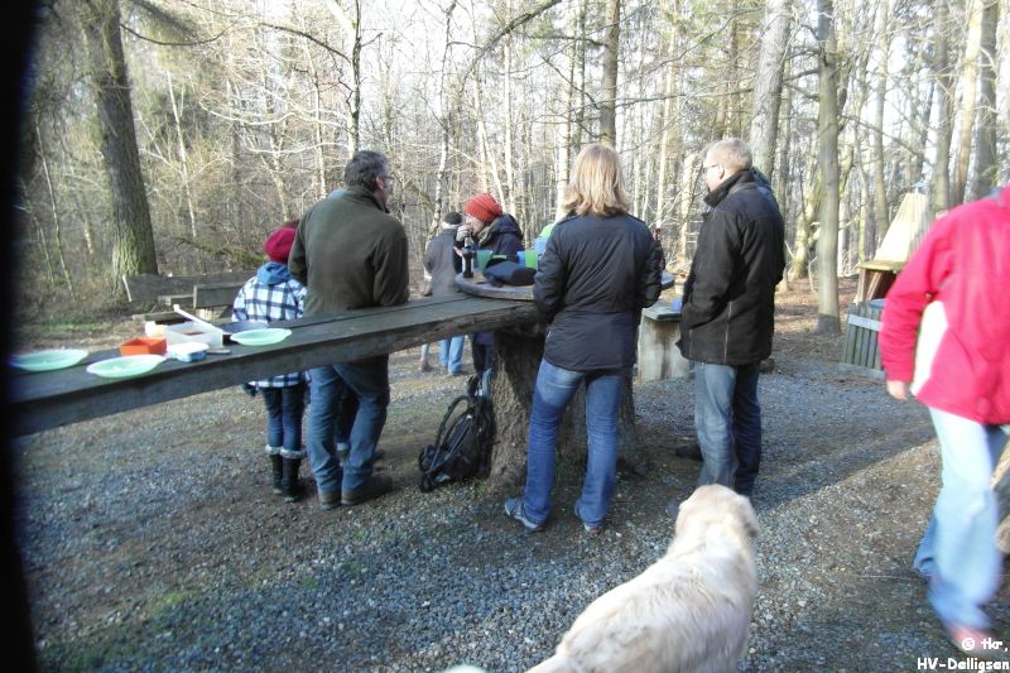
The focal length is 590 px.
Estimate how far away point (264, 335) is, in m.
2.592
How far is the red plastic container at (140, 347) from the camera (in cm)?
230.7
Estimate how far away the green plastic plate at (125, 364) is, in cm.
211.7
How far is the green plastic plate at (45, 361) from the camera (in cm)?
226.0
